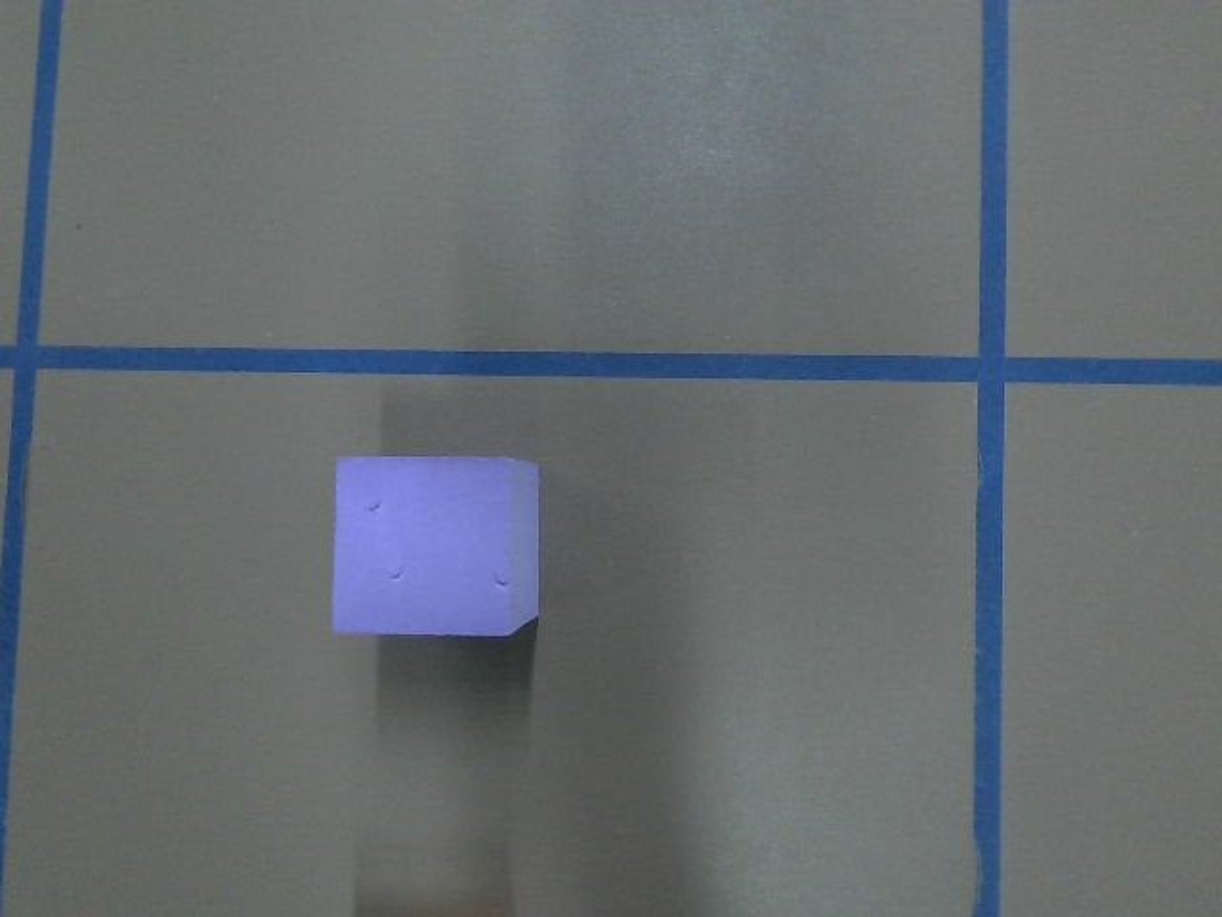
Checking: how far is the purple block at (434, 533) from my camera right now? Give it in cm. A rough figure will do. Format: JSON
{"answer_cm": 30}

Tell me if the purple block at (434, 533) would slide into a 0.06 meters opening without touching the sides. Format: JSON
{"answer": false}

